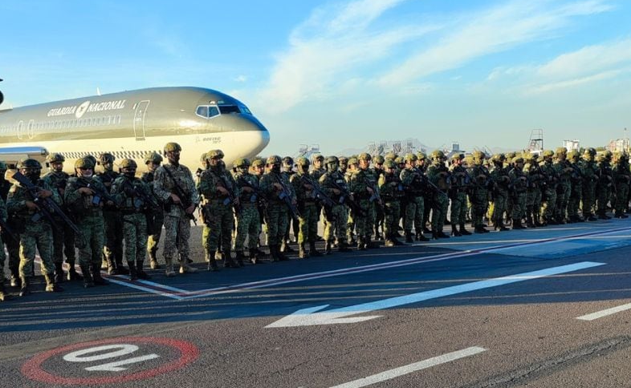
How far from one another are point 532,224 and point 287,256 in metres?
7.99

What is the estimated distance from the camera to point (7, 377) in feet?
15.3

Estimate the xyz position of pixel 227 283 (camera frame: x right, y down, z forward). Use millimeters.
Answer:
(-1261, 1288, 8404)

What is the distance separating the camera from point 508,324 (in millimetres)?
5875

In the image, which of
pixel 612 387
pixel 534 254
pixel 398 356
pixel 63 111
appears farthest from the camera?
pixel 63 111

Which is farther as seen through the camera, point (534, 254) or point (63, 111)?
point (63, 111)

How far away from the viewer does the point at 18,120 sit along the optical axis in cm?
2930

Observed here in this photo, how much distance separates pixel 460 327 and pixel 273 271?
420cm

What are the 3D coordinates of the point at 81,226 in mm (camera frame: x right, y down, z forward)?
(-3388, 473, 8480)

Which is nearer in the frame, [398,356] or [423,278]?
[398,356]

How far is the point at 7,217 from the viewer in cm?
803

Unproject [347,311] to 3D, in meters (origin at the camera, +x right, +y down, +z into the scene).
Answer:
(0.36, 1.32, 6.55)

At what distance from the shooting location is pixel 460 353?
499 centimetres

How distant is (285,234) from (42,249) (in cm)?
427

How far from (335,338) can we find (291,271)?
12.9 feet

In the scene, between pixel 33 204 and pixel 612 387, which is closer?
pixel 612 387

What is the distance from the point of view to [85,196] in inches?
329

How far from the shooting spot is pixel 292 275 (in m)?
8.99

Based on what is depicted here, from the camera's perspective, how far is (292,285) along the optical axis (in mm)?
8155

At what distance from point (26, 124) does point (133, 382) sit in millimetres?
27673

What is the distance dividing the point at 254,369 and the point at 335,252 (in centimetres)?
679

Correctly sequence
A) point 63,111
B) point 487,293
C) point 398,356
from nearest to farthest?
point 398,356, point 487,293, point 63,111

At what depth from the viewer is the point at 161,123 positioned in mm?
21719
